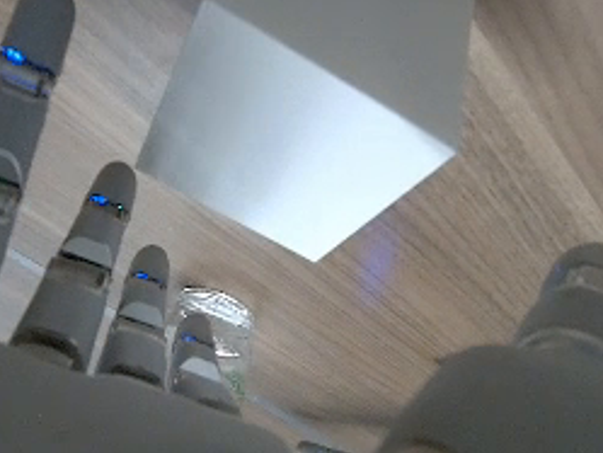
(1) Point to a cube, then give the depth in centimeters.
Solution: 316,54, 11.8 centimeters
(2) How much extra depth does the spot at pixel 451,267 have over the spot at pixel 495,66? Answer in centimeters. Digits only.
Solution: 9.3
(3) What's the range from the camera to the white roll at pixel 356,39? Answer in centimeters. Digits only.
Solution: white roll not found
